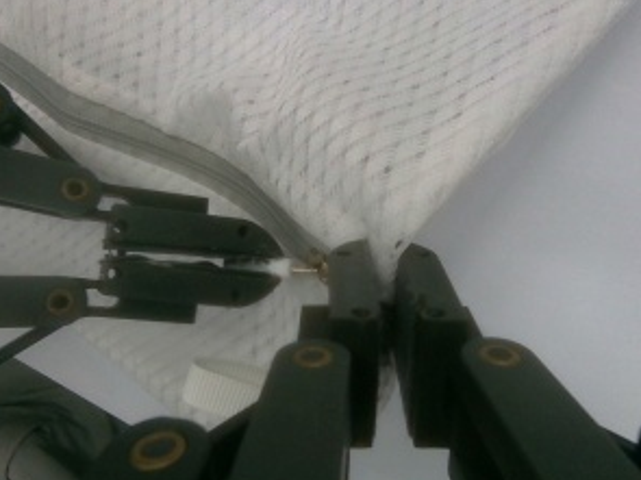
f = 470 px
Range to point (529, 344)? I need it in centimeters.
Point (529, 344) sits about 15.6 cm away.
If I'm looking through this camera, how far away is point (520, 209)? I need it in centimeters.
Point (520, 209) sits about 15.2 cm away.
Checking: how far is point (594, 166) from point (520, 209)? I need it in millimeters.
My estimate is 26 mm.
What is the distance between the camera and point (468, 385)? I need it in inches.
That's 2.6 in.
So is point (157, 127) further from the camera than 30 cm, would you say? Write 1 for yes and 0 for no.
0
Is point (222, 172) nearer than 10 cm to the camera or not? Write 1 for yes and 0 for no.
0
